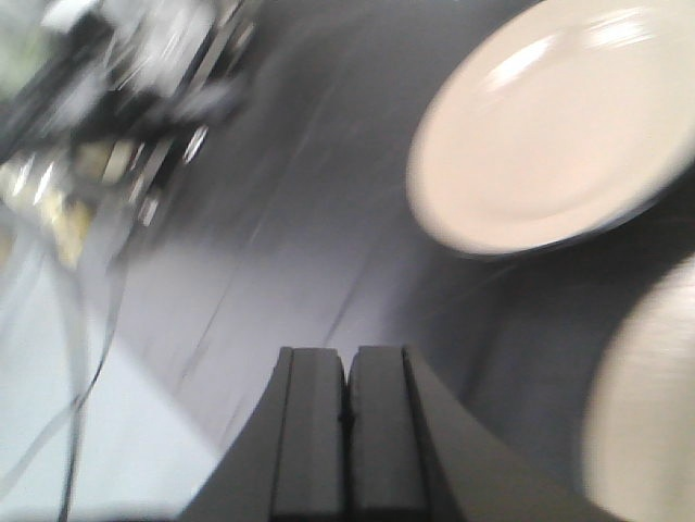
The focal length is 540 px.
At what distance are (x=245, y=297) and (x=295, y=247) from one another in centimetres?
8.7

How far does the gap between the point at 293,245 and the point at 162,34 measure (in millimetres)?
568

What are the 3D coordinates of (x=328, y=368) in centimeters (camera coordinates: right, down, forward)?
(-0.4, 2.4, 10.7)

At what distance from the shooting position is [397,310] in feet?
1.469

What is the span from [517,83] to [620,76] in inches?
3.23

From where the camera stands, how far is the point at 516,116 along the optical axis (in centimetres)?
40.1

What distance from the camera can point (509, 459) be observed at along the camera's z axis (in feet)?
0.256

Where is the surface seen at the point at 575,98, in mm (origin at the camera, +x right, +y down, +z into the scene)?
(156, -100, 369)

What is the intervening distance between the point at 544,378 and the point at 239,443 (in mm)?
293

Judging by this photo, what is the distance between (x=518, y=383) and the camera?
348mm

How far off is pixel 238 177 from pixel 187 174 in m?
0.191

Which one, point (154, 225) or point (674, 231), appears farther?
point (154, 225)

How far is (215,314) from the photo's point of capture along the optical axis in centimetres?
64.8

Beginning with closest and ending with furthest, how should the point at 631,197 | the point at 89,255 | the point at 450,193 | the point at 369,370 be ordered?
the point at 369,370, the point at 631,197, the point at 450,193, the point at 89,255

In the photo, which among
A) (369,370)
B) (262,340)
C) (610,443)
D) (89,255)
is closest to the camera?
(369,370)

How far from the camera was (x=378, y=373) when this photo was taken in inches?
4.17

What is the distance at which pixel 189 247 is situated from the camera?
0.788 meters

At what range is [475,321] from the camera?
0.392 meters

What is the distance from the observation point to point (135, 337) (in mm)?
775

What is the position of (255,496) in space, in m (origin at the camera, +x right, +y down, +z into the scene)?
(-0.012, 0.034, 0.074)

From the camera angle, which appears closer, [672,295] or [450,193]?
[672,295]

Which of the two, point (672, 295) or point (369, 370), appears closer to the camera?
point (369, 370)

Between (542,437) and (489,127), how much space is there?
0.223 metres
